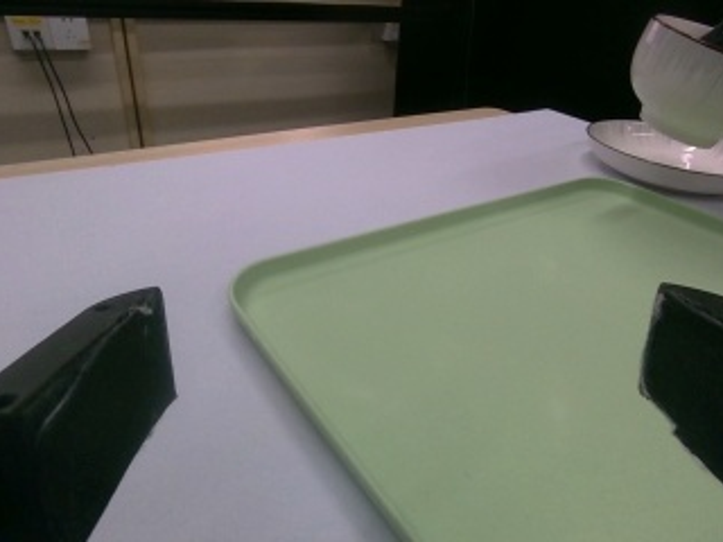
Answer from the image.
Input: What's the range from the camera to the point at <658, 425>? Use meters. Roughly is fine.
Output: 0.21 meters
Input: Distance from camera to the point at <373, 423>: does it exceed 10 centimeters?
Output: yes
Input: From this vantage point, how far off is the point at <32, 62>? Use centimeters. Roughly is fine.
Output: 120 centimeters
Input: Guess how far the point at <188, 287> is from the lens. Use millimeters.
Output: 274 millimeters
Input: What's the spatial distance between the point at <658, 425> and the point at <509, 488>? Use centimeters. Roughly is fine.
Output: 8 centimeters
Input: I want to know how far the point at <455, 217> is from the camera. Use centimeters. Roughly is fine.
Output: 36 centimeters
